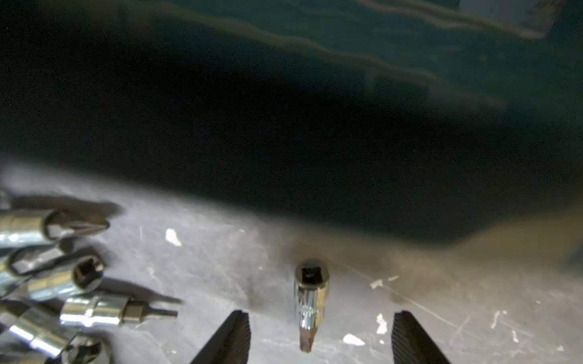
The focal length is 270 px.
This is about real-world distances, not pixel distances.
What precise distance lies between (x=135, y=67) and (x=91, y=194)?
44mm

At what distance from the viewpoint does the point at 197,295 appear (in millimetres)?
111

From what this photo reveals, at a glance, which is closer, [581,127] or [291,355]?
[581,127]

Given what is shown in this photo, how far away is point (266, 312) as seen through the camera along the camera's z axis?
0.113 metres

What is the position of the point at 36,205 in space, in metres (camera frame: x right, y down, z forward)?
(-0.084, 0.007, 0.098)

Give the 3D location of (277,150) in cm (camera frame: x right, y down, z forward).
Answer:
(-0.4, -0.9, 8.4)

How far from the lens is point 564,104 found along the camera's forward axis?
0.231ft

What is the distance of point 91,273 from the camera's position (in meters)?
0.103

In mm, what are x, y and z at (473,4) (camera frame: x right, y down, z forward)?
(46, -42, 63)

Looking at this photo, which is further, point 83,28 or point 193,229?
point 193,229

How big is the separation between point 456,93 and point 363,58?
2.9 cm

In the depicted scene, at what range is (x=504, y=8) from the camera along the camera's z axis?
0.062 metres

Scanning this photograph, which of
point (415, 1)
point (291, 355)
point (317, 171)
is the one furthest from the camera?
point (291, 355)

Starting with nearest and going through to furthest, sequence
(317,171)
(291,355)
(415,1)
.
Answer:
(415,1) → (317,171) → (291,355)

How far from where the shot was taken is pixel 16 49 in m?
0.078

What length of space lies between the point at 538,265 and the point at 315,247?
8.7 centimetres

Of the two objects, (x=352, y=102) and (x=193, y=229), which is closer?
(x=352, y=102)

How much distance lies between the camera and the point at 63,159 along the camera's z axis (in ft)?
0.297

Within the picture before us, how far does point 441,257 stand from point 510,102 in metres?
0.055

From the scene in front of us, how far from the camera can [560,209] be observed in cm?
8.6

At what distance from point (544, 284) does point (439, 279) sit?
4.3 cm

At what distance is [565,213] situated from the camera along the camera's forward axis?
0.087 meters

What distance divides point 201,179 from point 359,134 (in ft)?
0.171
